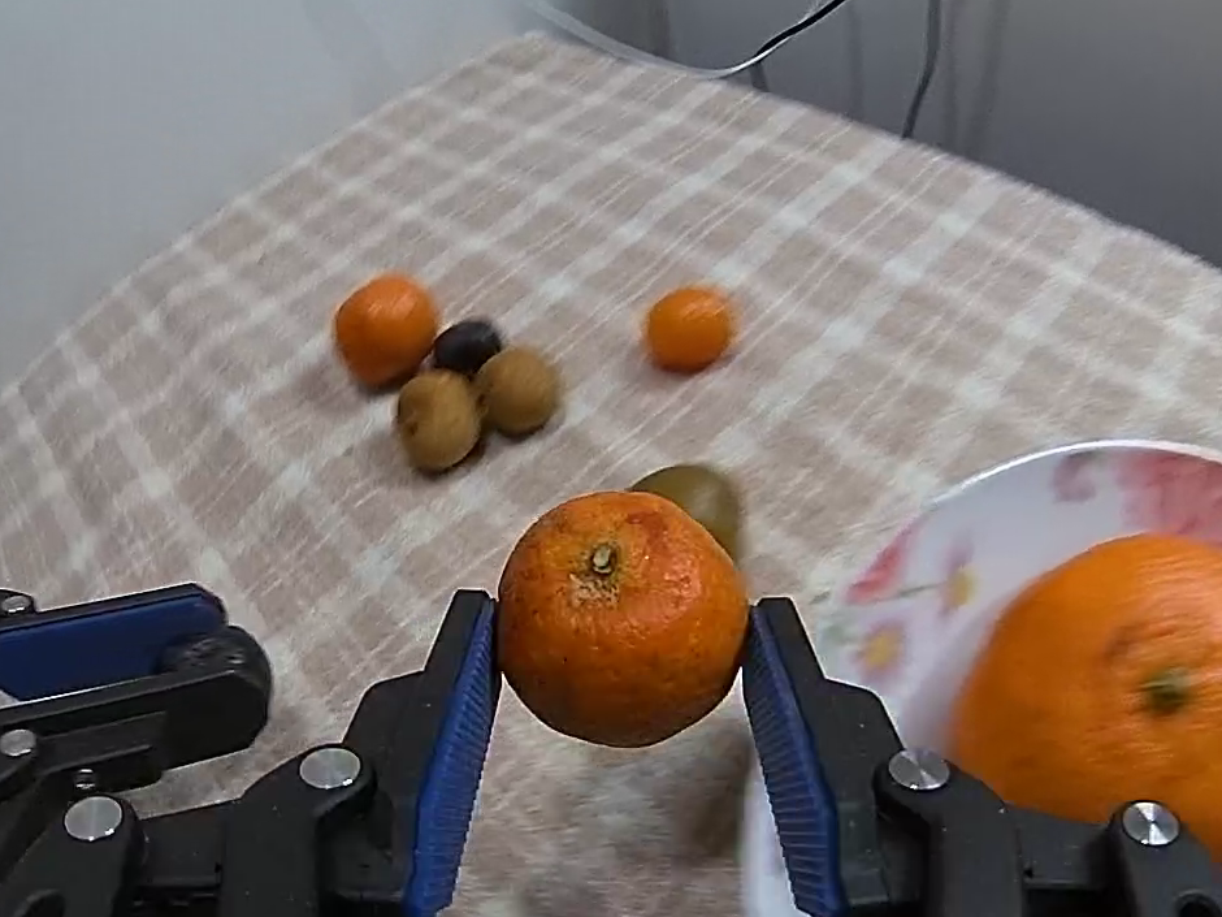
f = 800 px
If this photo were converted to a disparity image with closer points shown lighter, which would be darker, the dark plum or the mandarin at pixel (620, 617)?
the dark plum
A shout from the camera bounces off each object. Which of the mandarin at pixel (620, 617) or the dark plum sends its echo back quicker?
the mandarin
Which edge should a side-to-side scan start from, right or left, if the dark plum is meant to come ahead of the smaller tangerine at pixel (688, 329)?
left
Which side of the smaller tangerine at pixel (688, 329), right or left in the image, would need padding to protect it from a sideways knock against the dark plum?
left
